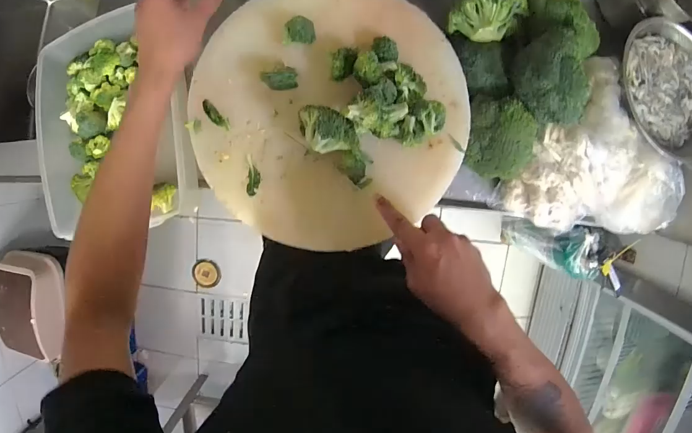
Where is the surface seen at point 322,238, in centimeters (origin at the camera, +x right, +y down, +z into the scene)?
(-2.9, 2.7, 46.8)

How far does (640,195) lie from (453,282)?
44.5 cm

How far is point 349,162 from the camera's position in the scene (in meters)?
0.451

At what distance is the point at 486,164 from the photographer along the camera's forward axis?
52.3cm

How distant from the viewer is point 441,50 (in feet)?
1.527

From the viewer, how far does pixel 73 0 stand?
804 mm

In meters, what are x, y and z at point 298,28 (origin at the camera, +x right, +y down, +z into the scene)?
(-0.052, -0.225, 0.416)

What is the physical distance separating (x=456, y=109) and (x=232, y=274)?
3.792 ft

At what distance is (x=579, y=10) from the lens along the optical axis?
16.54 inches

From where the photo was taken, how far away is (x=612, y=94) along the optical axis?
46.1 centimetres

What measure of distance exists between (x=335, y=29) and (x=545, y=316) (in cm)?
132.8

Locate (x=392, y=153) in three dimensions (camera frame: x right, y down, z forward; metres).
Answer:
(0.059, -0.079, 0.471)

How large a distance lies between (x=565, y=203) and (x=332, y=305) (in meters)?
0.397

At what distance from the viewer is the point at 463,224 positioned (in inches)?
57.87

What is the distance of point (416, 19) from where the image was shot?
1.503ft

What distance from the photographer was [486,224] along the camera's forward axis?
142.1 centimetres

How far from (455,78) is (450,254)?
24.6cm
